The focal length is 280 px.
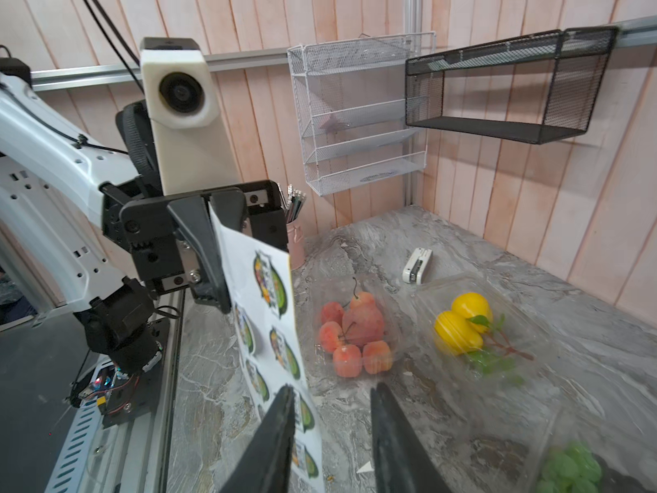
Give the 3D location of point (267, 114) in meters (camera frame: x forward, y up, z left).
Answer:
(0.727, 0.326, 0.160)

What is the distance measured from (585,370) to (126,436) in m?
0.64

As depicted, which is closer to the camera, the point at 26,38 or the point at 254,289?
the point at 254,289

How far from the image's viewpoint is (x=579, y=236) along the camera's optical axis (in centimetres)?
50.9

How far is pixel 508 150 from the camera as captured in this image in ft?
1.95

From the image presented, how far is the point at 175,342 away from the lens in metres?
0.53

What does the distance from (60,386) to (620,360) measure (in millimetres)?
874

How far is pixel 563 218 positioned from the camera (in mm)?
526

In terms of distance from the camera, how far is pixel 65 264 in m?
0.37

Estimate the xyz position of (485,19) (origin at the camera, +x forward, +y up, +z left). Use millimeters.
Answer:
(560, 442, -328)

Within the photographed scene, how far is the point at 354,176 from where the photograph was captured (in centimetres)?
73.4

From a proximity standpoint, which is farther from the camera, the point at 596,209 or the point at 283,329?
the point at 596,209

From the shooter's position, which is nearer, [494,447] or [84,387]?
[494,447]

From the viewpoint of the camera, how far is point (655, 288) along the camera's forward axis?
43.0 cm

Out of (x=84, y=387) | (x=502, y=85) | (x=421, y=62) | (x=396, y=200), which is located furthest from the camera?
(x=396, y=200)

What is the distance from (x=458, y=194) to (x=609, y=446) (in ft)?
1.89

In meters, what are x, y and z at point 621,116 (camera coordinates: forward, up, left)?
(0.413, 0.188, -0.455)

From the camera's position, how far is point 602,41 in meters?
0.36

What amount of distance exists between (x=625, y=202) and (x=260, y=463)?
632 millimetres

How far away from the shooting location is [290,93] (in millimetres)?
725

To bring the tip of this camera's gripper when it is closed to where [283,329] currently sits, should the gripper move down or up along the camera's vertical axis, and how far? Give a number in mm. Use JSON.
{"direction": "up", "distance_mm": 23}

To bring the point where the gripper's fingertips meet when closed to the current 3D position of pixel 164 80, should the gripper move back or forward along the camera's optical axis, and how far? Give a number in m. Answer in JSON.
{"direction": "forward", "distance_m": 0.050}

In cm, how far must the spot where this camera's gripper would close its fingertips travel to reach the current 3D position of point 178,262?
15.1

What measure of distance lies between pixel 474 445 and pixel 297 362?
344 millimetres

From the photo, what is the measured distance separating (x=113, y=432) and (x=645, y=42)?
2.877 ft

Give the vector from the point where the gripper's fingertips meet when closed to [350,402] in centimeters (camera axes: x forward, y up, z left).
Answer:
(29.0, -15.3, -2.8)

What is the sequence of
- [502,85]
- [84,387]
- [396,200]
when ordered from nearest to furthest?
[84,387], [502,85], [396,200]
